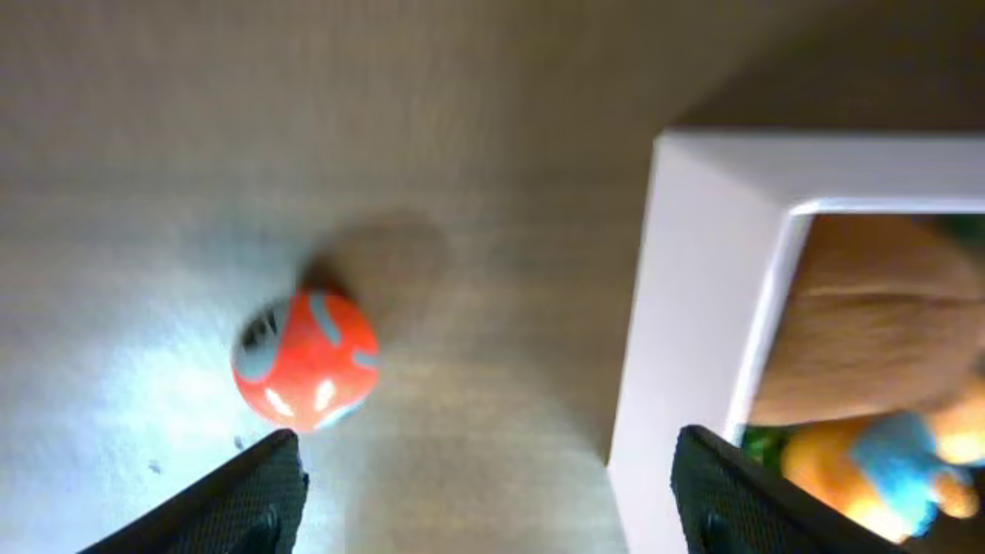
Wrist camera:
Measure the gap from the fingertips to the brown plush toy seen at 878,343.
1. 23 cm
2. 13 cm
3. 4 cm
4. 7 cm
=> 2. 13 cm
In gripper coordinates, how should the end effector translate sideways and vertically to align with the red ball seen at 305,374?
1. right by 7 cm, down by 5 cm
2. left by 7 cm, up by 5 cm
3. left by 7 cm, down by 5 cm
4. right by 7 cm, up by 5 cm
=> 3. left by 7 cm, down by 5 cm
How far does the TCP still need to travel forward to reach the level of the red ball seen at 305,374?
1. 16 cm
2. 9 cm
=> 2. 9 cm
